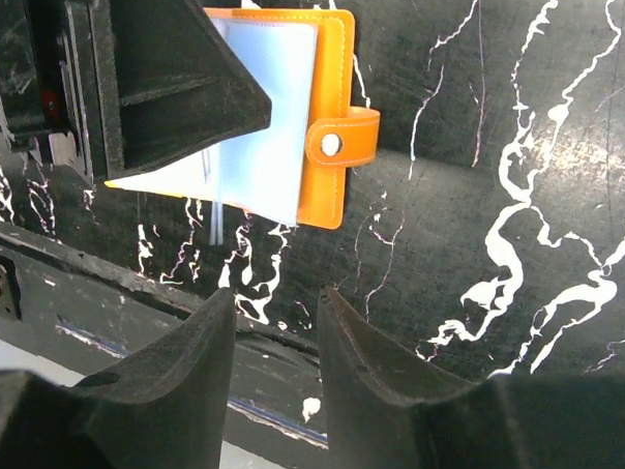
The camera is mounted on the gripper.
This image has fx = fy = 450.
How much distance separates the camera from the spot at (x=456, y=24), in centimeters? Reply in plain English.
In this image, the depth of the spot at (x=456, y=24) is roughly 19.0 cm.
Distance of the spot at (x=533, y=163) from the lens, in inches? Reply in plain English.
In camera coordinates, the spot at (x=533, y=163) has a depth of 8.2 in.
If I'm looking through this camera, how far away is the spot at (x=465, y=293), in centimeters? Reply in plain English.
Measured from the camera, the spot at (x=465, y=293) is 24.9 cm away.
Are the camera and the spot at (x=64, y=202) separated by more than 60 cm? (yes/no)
No
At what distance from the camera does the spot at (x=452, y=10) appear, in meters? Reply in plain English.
Along the camera's viewing axis, the spot at (x=452, y=10) is 0.188 m out.
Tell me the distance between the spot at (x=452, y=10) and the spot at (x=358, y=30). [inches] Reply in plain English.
A string stretched from the spot at (x=452, y=10) to the spot at (x=358, y=30) would measure 1.6 in.
